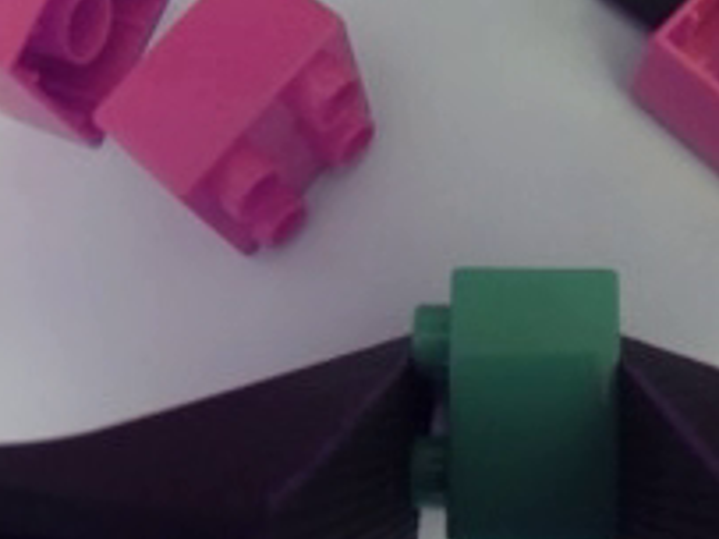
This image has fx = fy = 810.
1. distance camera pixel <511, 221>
12.4 centimeters
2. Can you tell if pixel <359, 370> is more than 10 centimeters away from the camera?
no
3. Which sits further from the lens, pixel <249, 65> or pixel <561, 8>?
pixel <561, 8>
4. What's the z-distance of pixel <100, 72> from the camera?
13.4 centimeters
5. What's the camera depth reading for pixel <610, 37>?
12.8 centimeters
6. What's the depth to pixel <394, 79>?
13.2 centimeters
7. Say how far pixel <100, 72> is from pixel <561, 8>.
8.2 centimeters
